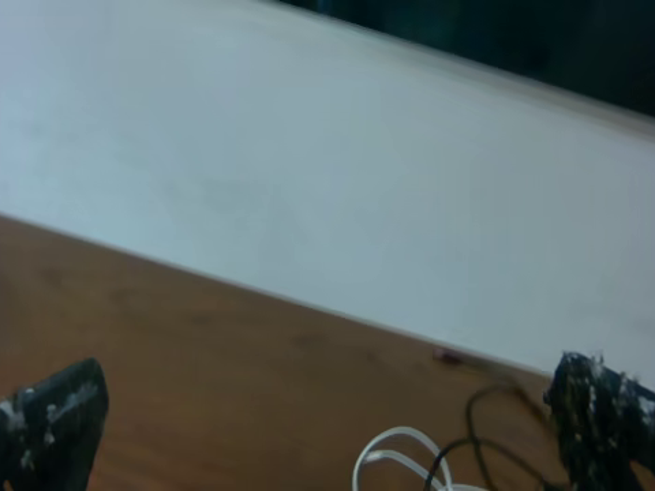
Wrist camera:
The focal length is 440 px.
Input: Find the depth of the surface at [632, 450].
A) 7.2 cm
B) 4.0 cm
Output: A
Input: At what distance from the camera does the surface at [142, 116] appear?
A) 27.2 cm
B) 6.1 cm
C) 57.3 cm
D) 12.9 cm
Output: C
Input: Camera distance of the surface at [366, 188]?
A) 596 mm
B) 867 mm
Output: A
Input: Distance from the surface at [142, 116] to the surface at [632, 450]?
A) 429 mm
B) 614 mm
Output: B
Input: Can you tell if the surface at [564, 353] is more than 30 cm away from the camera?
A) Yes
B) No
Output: A
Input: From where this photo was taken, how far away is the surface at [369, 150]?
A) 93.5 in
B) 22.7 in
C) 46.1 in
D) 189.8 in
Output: B
